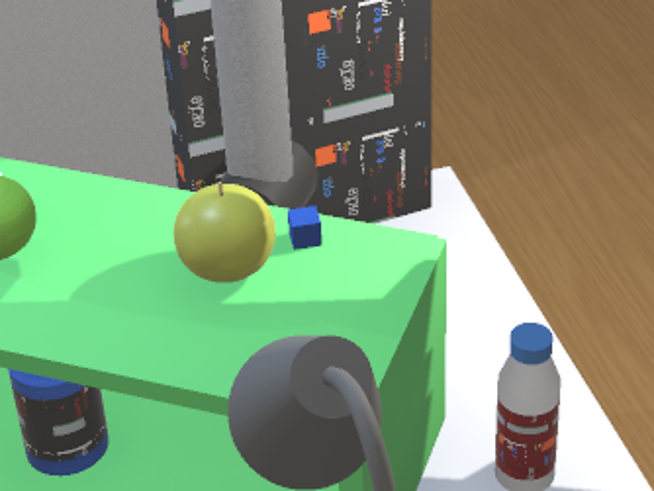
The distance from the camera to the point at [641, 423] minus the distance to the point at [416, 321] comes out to 118.8 centimeters.
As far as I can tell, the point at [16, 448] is 115.2 centimeters from the camera.
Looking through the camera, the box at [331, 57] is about 125.4 centimeters away.
